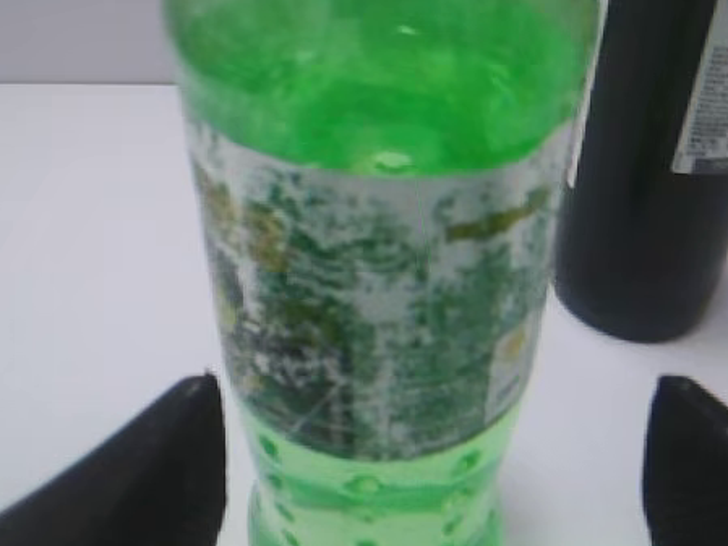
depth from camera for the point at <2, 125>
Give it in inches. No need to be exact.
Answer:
Around 14 in.
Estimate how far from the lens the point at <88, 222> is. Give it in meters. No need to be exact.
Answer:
It's 0.31 m away.
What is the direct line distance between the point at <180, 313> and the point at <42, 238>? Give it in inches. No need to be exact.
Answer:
~3 in
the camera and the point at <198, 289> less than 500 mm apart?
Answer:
yep
